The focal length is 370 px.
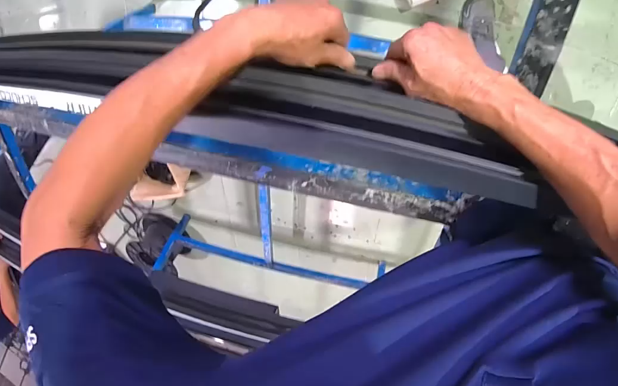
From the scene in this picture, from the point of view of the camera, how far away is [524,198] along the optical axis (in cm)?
28.8

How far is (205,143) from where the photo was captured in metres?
0.555

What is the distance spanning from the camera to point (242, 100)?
0.336m

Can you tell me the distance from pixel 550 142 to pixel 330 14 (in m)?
0.236

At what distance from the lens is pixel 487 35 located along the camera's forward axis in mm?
944

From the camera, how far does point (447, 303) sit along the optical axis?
0.239 metres

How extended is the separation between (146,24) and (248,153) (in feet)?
3.095

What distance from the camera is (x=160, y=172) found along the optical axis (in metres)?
1.670

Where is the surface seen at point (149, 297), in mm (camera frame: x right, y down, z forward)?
(-117, 73, 238)

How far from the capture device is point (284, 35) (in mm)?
306

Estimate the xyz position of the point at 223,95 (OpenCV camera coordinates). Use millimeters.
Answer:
(-86, -93, 343)

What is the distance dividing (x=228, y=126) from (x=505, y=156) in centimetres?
25.7

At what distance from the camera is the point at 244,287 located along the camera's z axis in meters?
2.417

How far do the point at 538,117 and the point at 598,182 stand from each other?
72mm

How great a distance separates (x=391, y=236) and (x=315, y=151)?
1514mm

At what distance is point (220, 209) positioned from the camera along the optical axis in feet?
6.382

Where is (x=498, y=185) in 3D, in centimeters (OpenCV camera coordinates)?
(16.5, -0.6, 29.0)

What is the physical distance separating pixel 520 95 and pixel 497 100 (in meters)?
0.023
